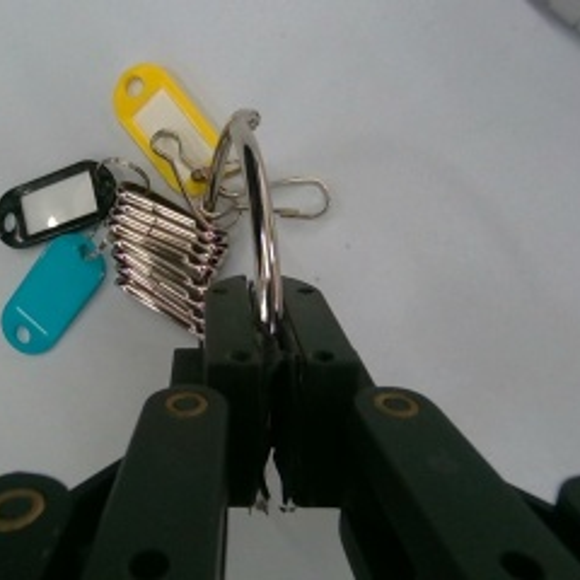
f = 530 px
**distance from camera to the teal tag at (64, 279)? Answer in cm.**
Somewhere near 17.5 cm.

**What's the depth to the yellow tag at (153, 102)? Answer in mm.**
168 mm.

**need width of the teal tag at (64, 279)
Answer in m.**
0.020 m

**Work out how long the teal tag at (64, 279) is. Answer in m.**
0.046 m.

